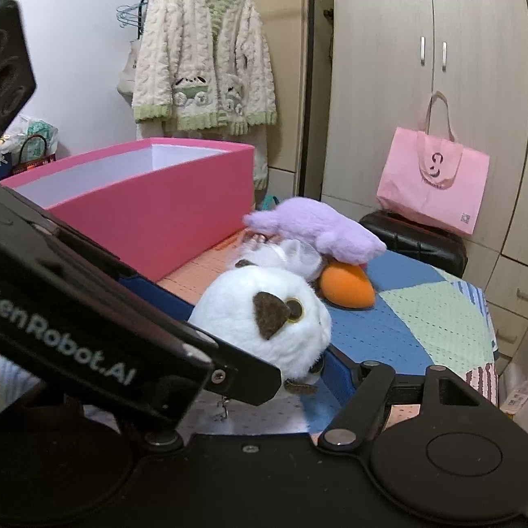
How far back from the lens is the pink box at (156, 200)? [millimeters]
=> Roughly 251 mm.
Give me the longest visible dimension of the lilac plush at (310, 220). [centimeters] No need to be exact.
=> Best guess, 10 cm.
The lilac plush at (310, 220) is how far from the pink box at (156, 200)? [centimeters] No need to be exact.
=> Looks like 13 cm.
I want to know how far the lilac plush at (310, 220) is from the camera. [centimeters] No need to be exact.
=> I'd say 24 cm.
